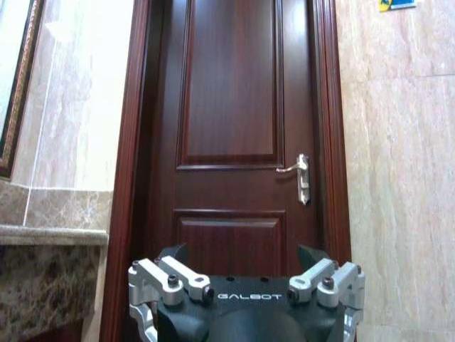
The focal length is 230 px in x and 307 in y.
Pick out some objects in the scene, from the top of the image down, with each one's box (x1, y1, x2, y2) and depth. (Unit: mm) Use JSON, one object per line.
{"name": "framed mirror", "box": [0, 0, 44, 178], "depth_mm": 926}
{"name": "dark brown wooden door", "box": [143, 0, 321, 276], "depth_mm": 972}
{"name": "marble countertop", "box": [0, 224, 109, 246], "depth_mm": 506}

